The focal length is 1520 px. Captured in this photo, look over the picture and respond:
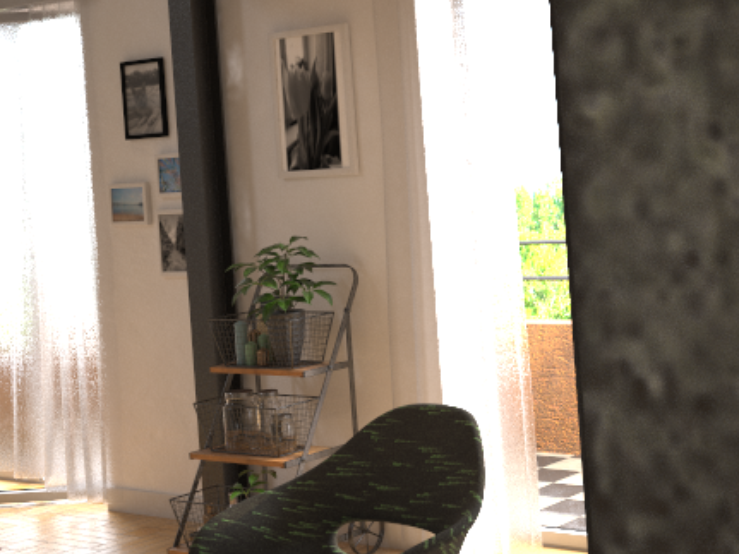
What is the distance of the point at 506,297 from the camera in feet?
17.6

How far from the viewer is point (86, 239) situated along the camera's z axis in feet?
22.6

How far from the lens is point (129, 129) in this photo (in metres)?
6.64

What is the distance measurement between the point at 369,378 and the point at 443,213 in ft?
2.54

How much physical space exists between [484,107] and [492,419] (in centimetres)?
109

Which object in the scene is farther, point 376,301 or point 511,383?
point 376,301

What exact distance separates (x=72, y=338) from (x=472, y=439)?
138 inches

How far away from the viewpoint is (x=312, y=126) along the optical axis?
591cm

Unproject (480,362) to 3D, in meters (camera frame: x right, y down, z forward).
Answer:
(0.40, 0.30, 5.44)

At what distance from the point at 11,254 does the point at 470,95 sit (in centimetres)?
268

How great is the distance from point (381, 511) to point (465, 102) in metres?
1.87

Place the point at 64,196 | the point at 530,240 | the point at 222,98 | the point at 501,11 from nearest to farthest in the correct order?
1. the point at 501,11
2. the point at 530,240
3. the point at 222,98
4. the point at 64,196

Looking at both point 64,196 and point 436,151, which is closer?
point 436,151

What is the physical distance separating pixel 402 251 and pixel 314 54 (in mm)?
857

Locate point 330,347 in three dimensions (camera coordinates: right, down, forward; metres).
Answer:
(-0.15, 0.27, 6.00)

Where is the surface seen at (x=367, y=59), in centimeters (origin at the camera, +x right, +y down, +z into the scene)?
(-1, -82, 571)

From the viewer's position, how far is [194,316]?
6245 mm

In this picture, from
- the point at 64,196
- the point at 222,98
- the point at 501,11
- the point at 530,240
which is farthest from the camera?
the point at 64,196

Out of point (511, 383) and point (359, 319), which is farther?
point (359, 319)

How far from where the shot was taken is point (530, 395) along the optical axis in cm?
532

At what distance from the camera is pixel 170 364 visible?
6.64 meters

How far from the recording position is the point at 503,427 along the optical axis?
17.6ft

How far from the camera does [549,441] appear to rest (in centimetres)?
563
